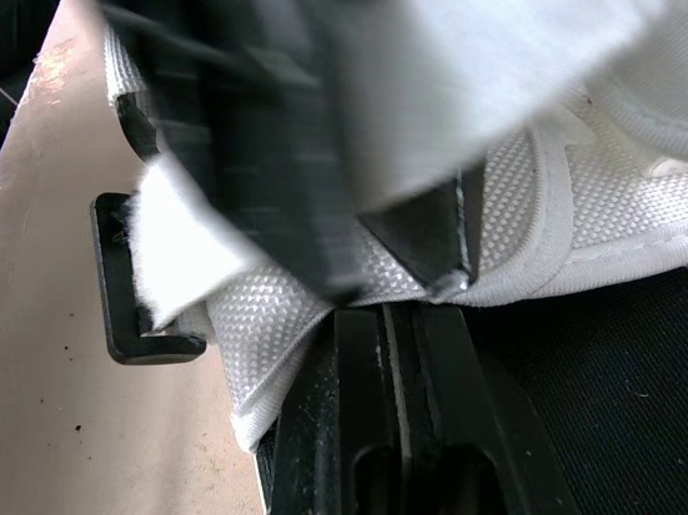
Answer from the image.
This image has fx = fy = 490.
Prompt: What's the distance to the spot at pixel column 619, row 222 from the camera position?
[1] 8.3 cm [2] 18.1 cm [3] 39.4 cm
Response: 1

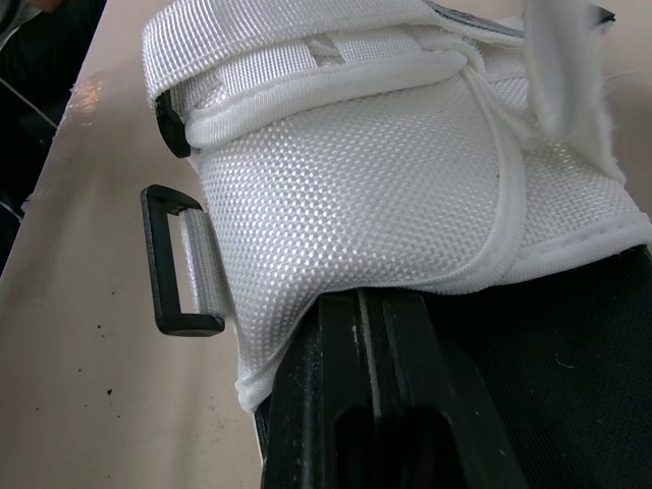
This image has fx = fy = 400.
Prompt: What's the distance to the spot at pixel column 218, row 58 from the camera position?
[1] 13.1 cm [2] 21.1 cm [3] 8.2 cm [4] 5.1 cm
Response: 3

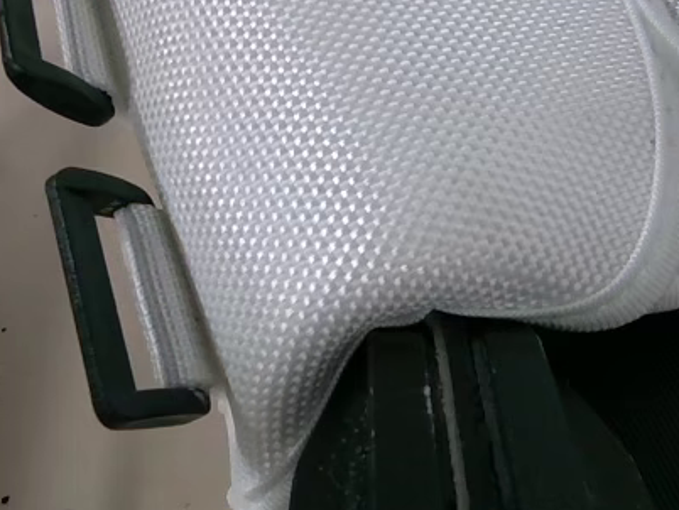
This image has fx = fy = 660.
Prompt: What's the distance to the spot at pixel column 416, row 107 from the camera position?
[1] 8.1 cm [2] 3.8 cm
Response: 1

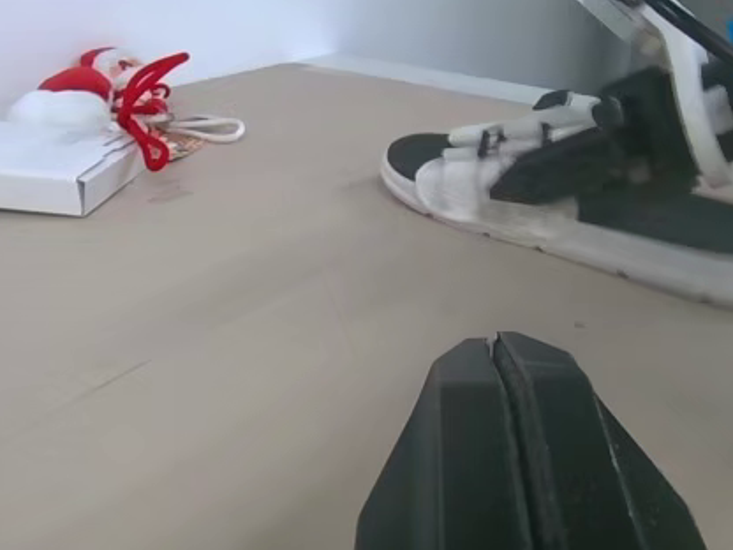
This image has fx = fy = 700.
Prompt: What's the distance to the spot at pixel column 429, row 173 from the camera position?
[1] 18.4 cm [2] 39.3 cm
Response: 2

